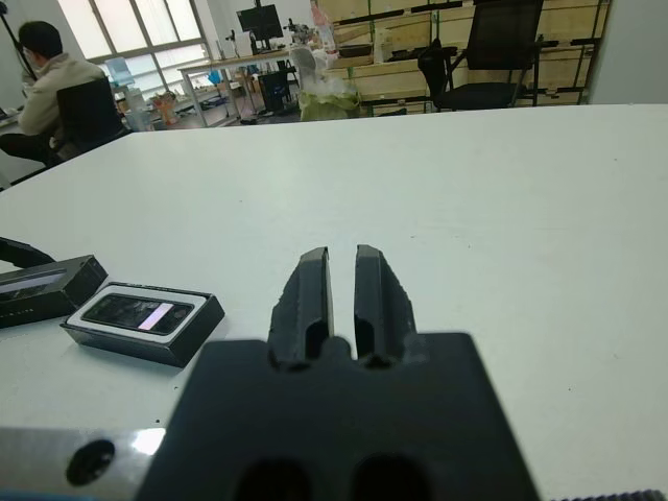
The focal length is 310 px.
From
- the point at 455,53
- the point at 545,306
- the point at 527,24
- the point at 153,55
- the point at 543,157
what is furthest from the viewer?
the point at 153,55

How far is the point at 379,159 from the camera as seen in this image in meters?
0.459

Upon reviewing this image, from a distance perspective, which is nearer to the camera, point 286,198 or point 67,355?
point 67,355

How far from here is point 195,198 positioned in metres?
0.437

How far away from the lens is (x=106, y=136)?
6.846 ft

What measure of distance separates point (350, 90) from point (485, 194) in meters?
2.517

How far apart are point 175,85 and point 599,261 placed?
5.538 m

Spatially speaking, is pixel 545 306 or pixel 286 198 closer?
pixel 545 306

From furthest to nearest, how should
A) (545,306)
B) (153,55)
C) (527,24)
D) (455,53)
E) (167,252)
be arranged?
(153,55) > (455,53) > (527,24) > (167,252) > (545,306)

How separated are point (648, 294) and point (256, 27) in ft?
13.931

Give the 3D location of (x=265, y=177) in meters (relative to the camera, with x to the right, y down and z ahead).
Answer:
(-0.118, -0.135, 0.463)

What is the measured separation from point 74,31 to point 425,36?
384.5 centimetres

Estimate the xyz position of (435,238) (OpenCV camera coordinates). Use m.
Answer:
(0.081, -0.026, 0.275)

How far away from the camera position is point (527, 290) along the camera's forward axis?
0.210 m

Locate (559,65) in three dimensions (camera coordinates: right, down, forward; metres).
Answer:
(1.496, -1.411, 2.117)

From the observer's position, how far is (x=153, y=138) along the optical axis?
832mm

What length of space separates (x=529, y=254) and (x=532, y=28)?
2.323m

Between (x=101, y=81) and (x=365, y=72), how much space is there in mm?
1866

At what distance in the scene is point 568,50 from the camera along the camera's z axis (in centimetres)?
205.1

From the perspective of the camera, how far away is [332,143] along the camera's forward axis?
0.559 m

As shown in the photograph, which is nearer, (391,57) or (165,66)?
(391,57)

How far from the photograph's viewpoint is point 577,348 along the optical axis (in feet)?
0.558

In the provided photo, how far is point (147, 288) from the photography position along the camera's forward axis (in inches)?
9.48
